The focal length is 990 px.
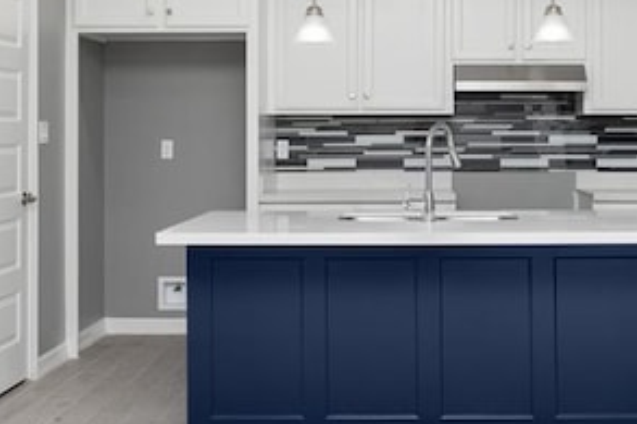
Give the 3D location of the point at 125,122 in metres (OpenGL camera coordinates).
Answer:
(-1.14, 0.54, -6.04)

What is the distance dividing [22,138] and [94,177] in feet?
3.39

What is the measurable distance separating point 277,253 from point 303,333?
1.02 feet

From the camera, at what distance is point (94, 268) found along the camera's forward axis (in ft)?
19.5

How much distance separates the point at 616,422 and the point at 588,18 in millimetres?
2635

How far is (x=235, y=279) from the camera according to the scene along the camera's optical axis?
12.2 ft

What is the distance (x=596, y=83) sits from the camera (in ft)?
17.9

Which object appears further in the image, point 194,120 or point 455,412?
point 194,120

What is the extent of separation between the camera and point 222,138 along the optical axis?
5.99 meters

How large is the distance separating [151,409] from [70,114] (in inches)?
67.9

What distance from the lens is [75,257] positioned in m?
5.49

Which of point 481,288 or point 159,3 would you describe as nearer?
point 481,288

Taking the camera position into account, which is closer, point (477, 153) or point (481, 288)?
point (481, 288)

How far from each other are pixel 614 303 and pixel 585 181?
240 cm

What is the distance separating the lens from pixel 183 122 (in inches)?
236

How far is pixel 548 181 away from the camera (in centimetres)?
593

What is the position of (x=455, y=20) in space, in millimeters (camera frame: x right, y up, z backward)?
(771, 1080, -5512)

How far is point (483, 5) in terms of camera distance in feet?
18.0

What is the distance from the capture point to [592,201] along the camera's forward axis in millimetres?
5422

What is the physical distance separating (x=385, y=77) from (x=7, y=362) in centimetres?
243

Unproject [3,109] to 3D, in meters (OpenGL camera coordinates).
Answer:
(-1.41, 0.47, -4.64)
